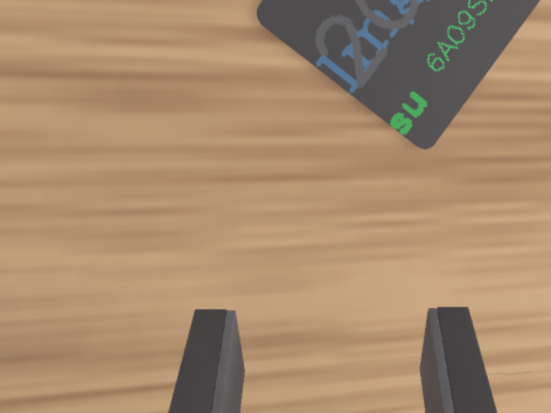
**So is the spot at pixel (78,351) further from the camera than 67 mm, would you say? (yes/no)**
yes

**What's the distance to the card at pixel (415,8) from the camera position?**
149 mm

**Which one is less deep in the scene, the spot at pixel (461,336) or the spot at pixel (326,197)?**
the spot at pixel (461,336)

